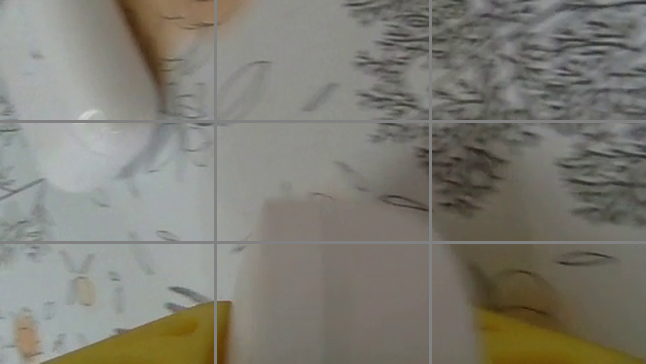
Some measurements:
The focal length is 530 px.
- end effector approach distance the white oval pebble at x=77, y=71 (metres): 0.05
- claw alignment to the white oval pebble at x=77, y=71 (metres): 0.06 left, then 0.03 up
